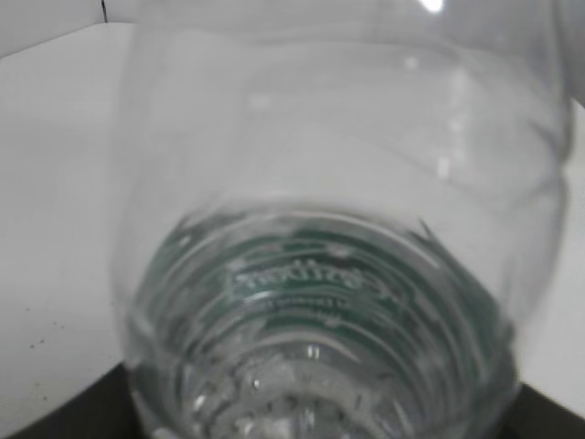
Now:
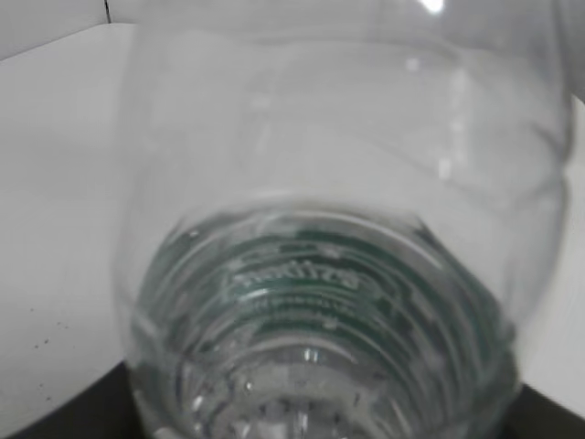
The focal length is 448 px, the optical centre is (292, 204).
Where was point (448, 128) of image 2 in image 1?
[447, 128]
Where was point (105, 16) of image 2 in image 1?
[102, 16]
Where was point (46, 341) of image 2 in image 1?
[42, 340]
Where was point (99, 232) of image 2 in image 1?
[96, 231]
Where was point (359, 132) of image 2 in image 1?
[358, 131]
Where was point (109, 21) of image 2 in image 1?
[106, 21]
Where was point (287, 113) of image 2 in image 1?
[286, 113]
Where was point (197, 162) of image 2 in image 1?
[196, 161]
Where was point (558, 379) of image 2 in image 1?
[562, 378]
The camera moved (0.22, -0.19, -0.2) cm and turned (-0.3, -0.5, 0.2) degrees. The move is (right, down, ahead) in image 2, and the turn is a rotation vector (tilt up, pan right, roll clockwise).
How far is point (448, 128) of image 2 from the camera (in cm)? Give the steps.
Same point in image 1: (447, 128)
Lens distortion: small
Corrected for the turn = (447, 128) rotated by (0.3, 0.5, -0.2) degrees = (451, 125)
Disparity in x = 451 - 448 = 3 px, too small to triangulate
Depth: about 36.4 cm
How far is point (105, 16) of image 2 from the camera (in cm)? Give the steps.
Same point in image 1: (102, 16)
Lens distortion: small
Corrected for the turn = (102, 16) rotated by (0.3, 0.5, -0.2) degrees = (106, 15)
Disparity in x = 106 - 105 = 1 px, too small to triangulate
Depth: about 62.8 cm
